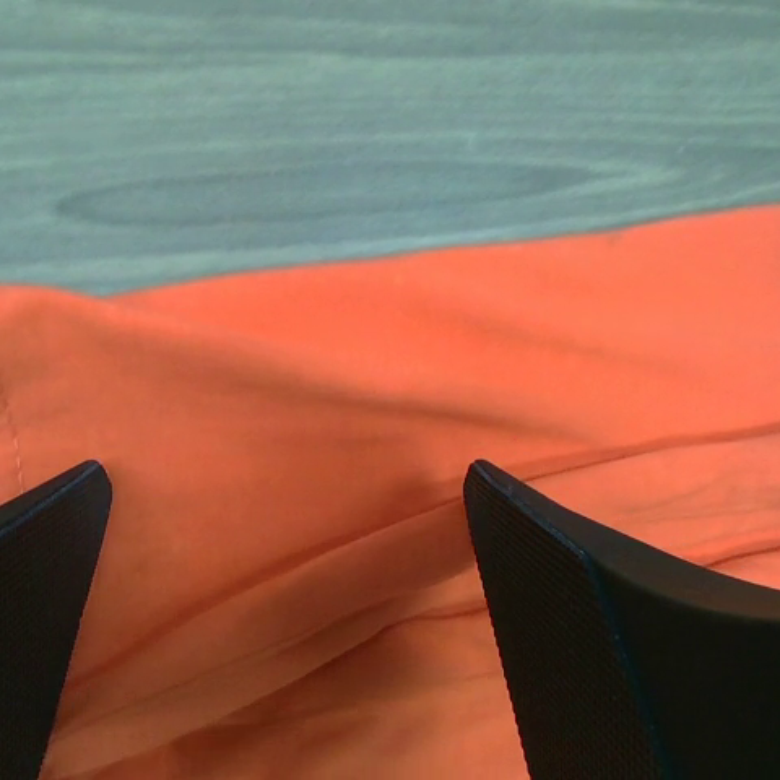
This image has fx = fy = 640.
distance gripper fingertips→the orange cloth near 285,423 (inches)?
0.9 inches.
